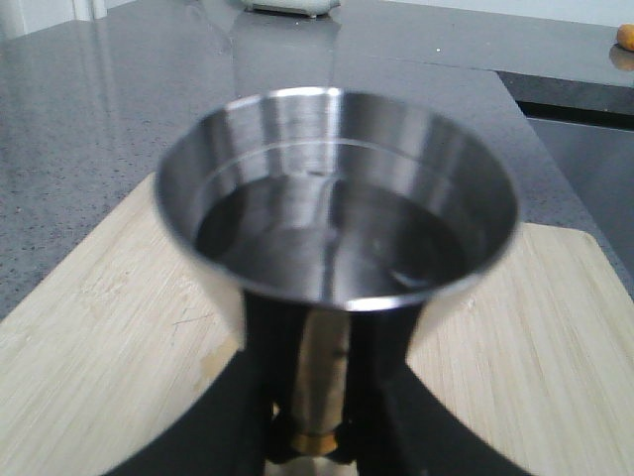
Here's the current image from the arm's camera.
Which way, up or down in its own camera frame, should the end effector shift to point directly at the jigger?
up
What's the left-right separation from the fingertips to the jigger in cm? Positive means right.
0.3
